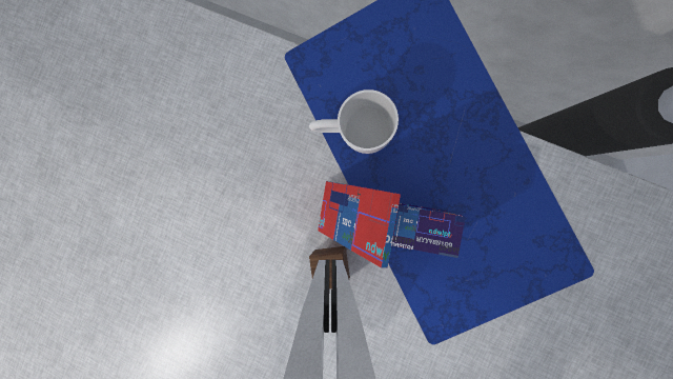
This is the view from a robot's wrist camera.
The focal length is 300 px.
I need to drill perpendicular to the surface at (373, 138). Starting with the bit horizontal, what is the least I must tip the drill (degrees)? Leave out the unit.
90
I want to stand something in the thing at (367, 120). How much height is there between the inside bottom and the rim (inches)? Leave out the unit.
2.3
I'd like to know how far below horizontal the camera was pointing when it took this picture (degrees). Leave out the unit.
84
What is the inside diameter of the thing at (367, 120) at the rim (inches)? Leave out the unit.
2.6
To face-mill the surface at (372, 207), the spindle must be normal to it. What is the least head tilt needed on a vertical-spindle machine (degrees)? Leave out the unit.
58
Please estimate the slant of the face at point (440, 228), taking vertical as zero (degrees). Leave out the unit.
90
